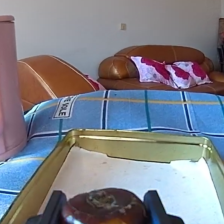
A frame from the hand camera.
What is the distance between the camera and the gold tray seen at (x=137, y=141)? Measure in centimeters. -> roughly 31.8 cm
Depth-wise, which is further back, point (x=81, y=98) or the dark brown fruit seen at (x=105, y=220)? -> point (x=81, y=98)
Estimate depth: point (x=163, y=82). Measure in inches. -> roughly 97.3 in
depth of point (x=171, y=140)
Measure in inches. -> roughly 12.2 in
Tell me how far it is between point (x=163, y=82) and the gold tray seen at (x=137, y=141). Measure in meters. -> roughly 2.247 m
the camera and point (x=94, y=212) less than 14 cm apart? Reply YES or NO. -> YES
